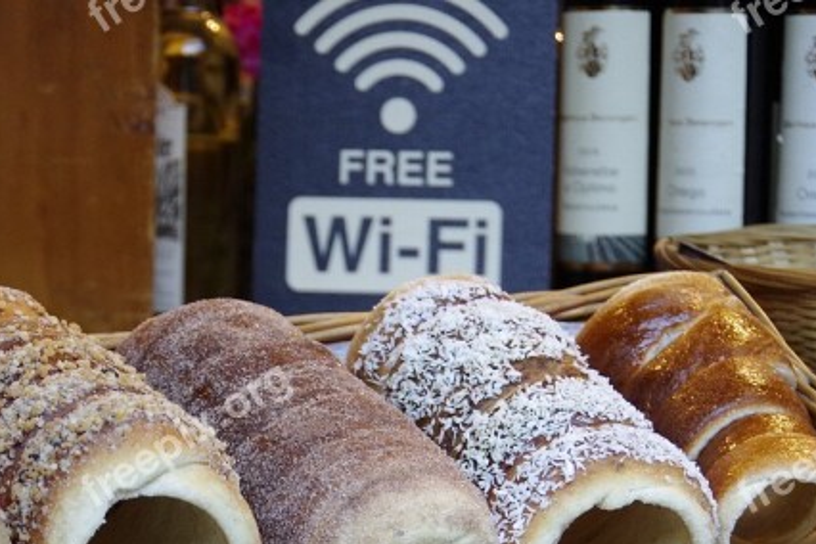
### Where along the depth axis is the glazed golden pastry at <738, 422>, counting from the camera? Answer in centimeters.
141.3 cm

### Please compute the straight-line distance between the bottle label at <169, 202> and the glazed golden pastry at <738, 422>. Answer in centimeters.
68.7 cm

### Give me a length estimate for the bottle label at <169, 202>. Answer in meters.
0.145 m

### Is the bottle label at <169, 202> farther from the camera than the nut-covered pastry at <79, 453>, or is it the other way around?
The bottle label

